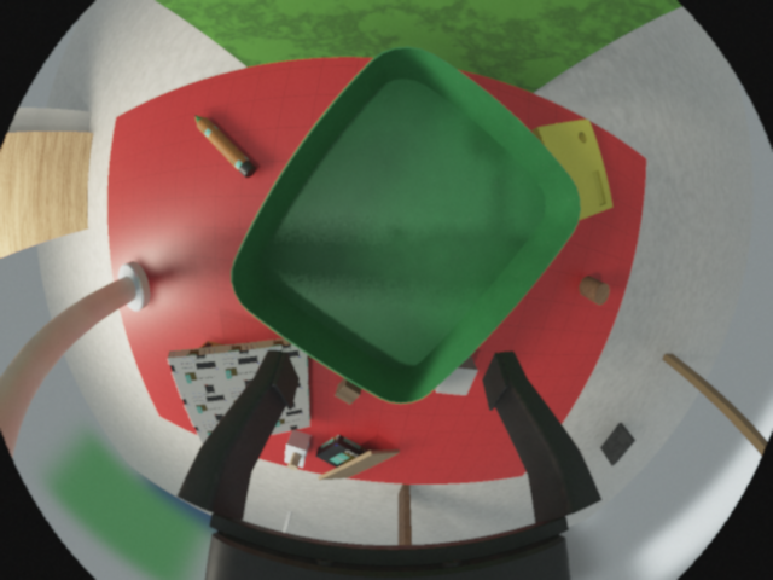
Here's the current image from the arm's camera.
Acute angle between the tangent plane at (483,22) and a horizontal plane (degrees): 90°
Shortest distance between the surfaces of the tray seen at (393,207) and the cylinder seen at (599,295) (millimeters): 111 mm
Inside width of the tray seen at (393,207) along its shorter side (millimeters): 245 mm
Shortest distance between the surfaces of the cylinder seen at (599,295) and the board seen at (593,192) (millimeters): 86 mm
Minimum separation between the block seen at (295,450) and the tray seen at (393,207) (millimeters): 211 mm
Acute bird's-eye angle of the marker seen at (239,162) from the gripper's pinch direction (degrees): 46°
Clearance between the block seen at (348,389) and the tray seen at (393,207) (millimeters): 44 mm
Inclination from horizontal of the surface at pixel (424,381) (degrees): 90°
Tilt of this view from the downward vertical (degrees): 19°
